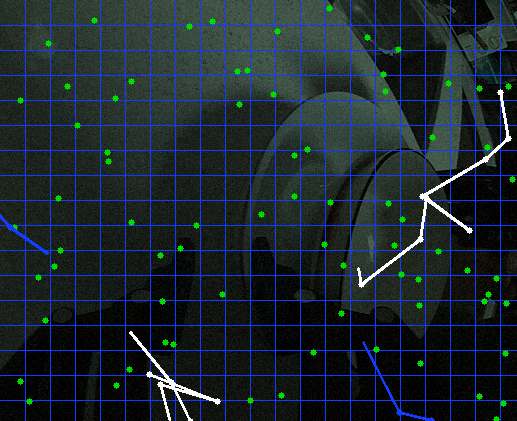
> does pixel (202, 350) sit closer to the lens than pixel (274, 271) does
No
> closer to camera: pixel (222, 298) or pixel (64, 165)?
Pixel (64, 165)
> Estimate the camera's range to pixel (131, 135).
5.3 inches
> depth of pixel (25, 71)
3.8 inches
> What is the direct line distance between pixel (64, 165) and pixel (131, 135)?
1.7 inches
